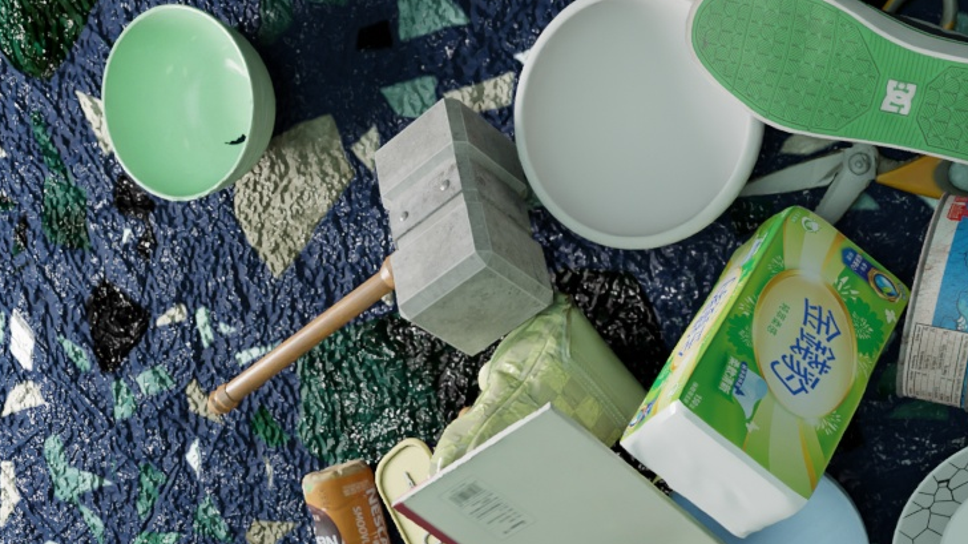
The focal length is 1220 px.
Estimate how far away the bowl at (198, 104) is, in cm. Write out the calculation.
Endpoints: (185, 4), (185, 201)
Actual span ~ 16.0 cm
Span in pixels = 201 - 4 = 197 px
Depth = focal length * actual span / span in pixels = 1220 * 16.0 / 197 = 99.1 cm
